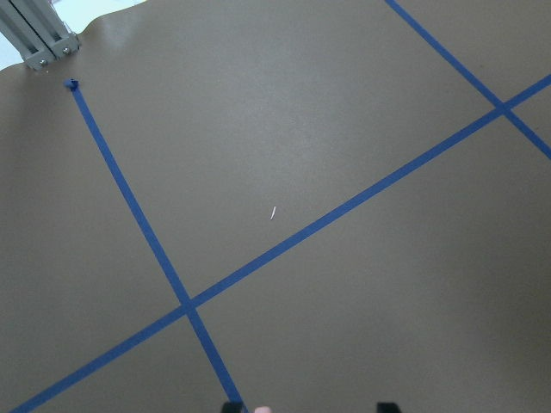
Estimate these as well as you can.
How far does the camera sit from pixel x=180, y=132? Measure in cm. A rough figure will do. The camera is 46 cm from pixel x=180, y=132.
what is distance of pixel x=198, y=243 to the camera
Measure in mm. I'd say 411 mm.
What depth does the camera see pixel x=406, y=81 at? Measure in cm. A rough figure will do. 46 cm, roughly.
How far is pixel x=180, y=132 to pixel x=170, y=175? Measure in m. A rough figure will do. It comes to 0.06 m.
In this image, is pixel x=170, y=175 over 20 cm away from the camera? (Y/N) Y.
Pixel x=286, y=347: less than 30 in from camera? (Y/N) Y.
